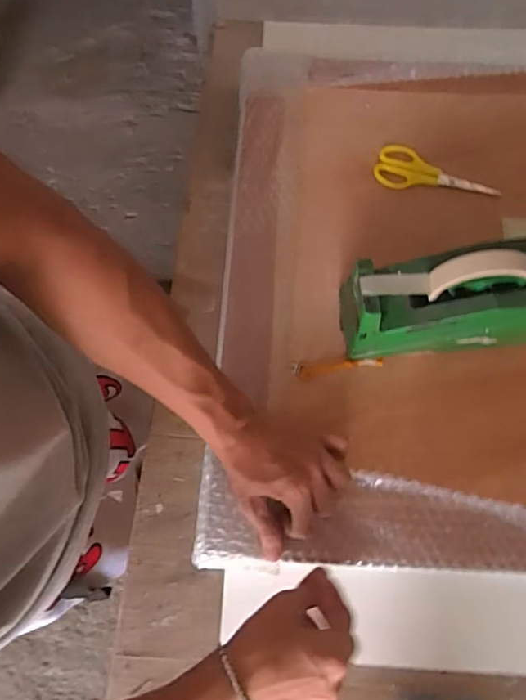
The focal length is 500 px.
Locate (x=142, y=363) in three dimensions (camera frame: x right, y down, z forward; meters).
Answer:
(-0.086, 0.009, 0.359)

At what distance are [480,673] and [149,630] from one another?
0.993 ft

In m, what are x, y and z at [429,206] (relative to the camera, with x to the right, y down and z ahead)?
(0.189, -0.164, 0.553)

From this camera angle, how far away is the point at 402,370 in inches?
19.59

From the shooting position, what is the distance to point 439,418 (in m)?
0.49

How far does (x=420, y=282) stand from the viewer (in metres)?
0.43

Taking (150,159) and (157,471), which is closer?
(157,471)

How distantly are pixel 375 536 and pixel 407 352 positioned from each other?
0.572 ft

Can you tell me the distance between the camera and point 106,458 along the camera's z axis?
0.50m

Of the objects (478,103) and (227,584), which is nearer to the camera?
(227,584)

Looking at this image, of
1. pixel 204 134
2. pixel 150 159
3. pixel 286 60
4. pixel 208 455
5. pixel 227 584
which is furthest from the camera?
pixel 150 159

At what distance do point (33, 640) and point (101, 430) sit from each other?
0.99 m

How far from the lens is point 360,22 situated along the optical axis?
0.68m

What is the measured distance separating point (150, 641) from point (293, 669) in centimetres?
17.8

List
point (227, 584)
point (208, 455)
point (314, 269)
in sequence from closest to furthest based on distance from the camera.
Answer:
1. point (227, 584)
2. point (208, 455)
3. point (314, 269)

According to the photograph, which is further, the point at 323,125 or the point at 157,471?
the point at 323,125

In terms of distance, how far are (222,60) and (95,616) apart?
1.22m

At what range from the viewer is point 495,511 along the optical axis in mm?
445

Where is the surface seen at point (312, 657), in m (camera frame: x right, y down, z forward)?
(0.035, 0.215, 0.361)

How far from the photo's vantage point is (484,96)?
59.1cm

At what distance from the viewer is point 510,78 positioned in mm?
592

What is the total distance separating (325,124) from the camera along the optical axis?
59.4 centimetres

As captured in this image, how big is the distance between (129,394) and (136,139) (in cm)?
137.9
